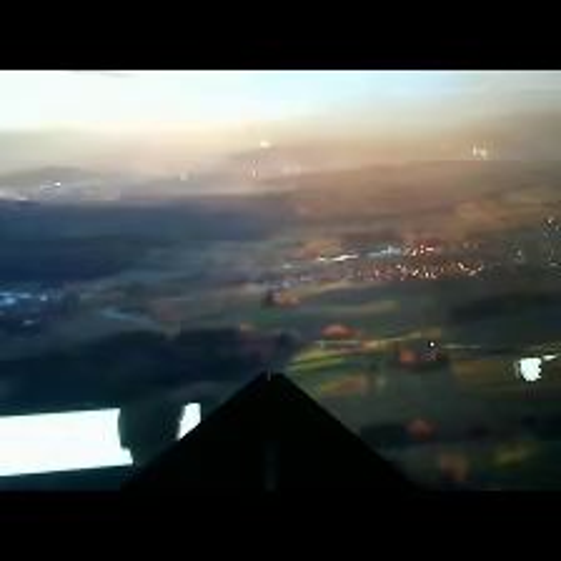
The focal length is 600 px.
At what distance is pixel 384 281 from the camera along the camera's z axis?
439mm

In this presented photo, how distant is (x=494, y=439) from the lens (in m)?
0.446

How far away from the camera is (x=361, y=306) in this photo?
435 millimetres

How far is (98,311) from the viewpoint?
40.7 centimetres

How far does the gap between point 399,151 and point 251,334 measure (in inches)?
6.87

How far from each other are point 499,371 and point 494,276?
2.81 inches

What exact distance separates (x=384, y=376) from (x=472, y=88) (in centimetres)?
22.9

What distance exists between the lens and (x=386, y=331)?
1.434ft

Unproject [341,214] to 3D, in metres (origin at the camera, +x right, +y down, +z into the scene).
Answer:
(0.058, -0.056, 0.437)

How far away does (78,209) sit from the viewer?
0.407 m

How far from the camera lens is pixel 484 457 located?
0.444 meters

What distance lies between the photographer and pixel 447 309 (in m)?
0.446

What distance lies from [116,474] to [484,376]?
273 millimetres

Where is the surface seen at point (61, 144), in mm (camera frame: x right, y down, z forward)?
(-135, -99, 405)

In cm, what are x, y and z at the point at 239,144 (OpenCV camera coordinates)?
(-1.6, -10.4, 42.6)

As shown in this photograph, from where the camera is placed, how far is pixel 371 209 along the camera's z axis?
1.446 feet

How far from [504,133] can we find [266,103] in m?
0.186

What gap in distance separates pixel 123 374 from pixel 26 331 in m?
0.070
